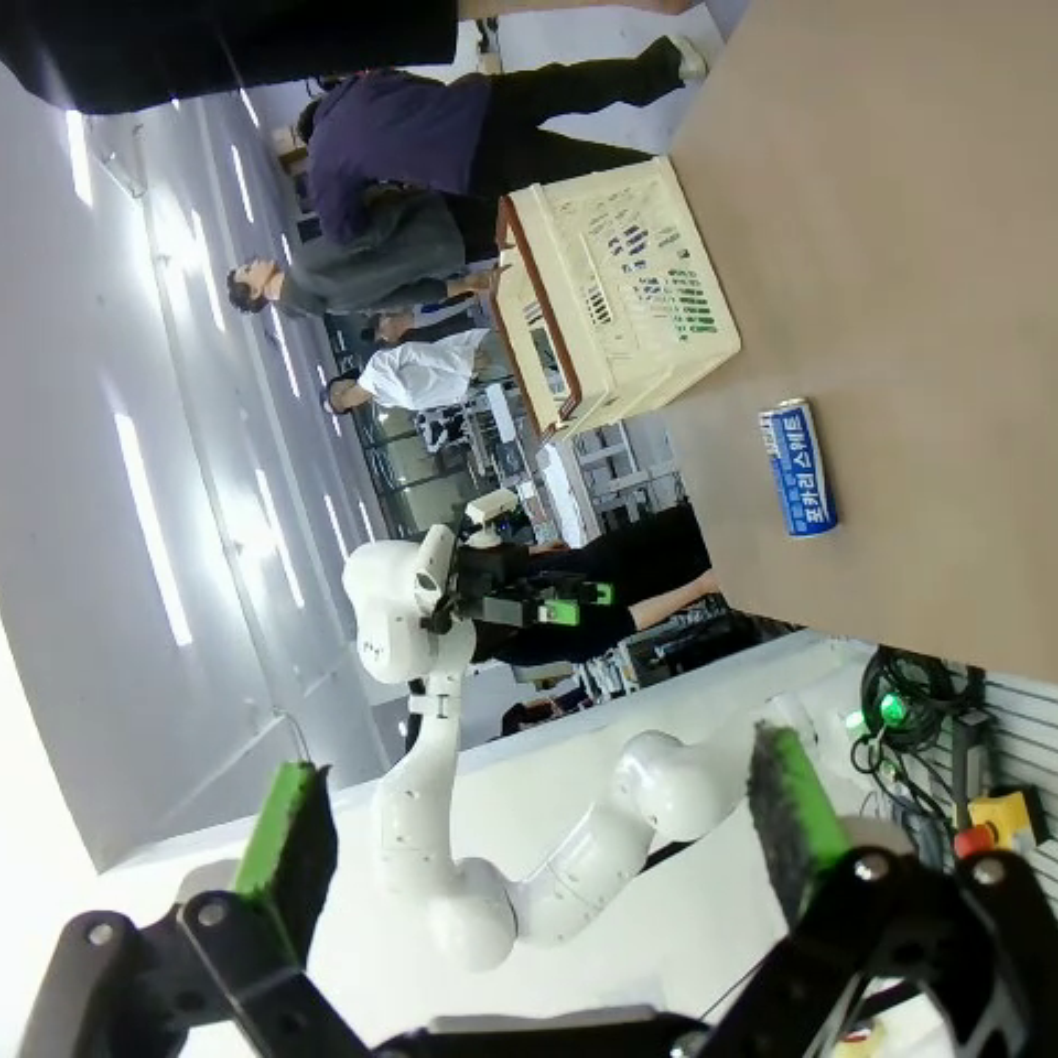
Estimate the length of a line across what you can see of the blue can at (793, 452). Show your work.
Real span: about 13.5 cm
Endpoints: (782, 404), (814, 535)
Span in pixels = sqrt((814 - 782)^2 + (535 - 404)^2) = 135 px
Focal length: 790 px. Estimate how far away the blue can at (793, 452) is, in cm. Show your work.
Depth = focal length * real span / span in pixels = 790 * 13.5 / 135 = 79.0 cm
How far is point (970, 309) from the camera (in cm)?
47.4
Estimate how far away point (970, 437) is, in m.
0.526
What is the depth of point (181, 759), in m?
2.721
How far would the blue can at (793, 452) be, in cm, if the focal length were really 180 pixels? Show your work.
Depth = focal length * real span / span in pixels = 180 * 13.5 / 135 = 18.0 cm
